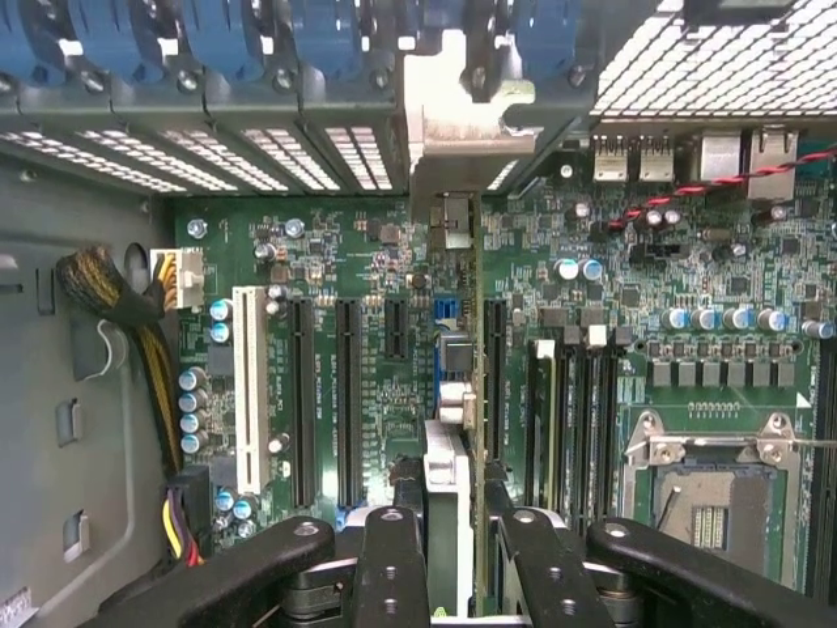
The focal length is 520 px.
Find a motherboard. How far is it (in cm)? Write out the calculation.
Position in the image: (649, 359)
Edge pixels: (180, 335), (818, 380)
Size in pixels = √((818 - 180)² + (380 - 335)²) = 640 px
True size ≈ 27.7 cm
Depth = focal length × true size / size in pixels = 520 × 27.7 / 640 = 22.5 cm
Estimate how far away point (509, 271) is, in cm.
21.9
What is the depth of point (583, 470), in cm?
22.2
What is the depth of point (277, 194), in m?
0.216
